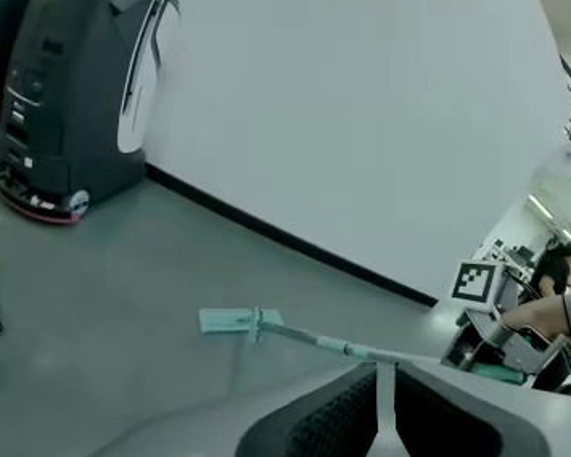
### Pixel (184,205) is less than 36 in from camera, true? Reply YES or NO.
NO

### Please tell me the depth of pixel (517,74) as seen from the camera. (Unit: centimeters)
98 cm

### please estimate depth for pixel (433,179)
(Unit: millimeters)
1388 mm

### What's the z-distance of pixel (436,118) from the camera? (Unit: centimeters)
123 cm

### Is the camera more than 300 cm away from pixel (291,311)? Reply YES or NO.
NO

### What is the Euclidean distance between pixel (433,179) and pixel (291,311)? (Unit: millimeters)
1212 mm

